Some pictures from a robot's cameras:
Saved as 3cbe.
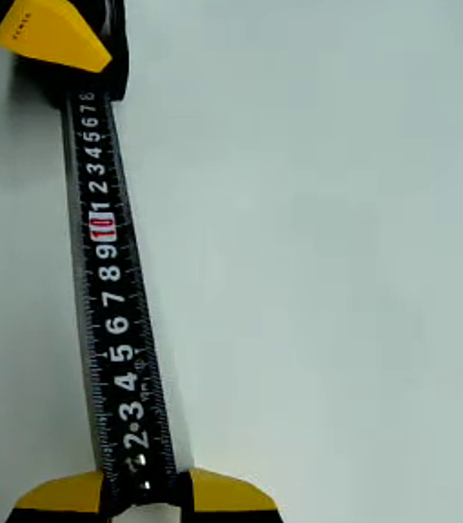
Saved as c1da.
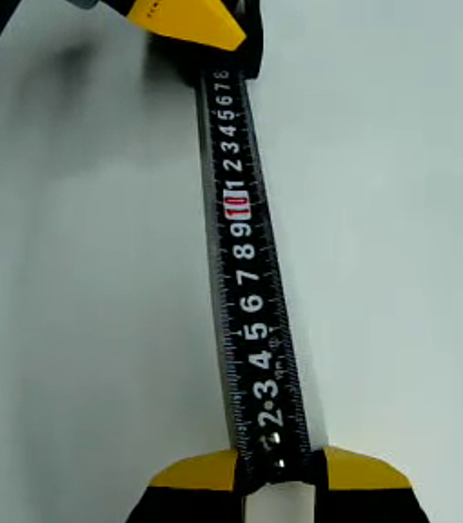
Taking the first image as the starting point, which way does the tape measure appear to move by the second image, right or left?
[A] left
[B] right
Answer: B
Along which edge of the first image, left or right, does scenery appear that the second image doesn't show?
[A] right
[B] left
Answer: A
